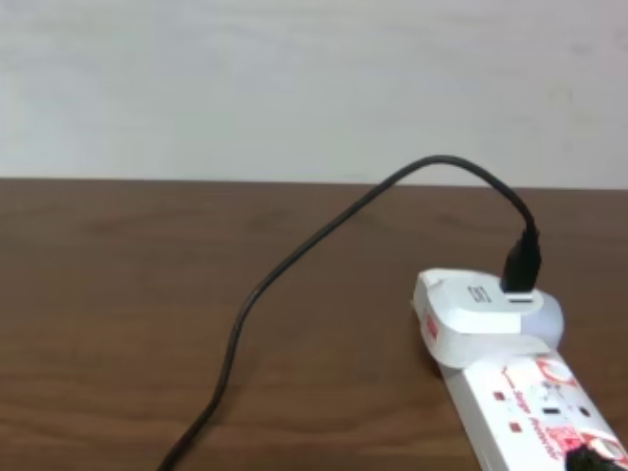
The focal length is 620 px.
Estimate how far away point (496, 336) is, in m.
0.326
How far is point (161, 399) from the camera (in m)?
0.348
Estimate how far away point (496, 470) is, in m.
0.292
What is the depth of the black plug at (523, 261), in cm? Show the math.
Real span: about 3.7 cm
Endpoints: (515, 292), (532, 227)
Span in the image = sqrt((532 - 515)^2 + (292 - 227)^2) = 67 px
Depth = focal length * real span / span in the image = 620 * 3.7 / 67 = 34.2 cm
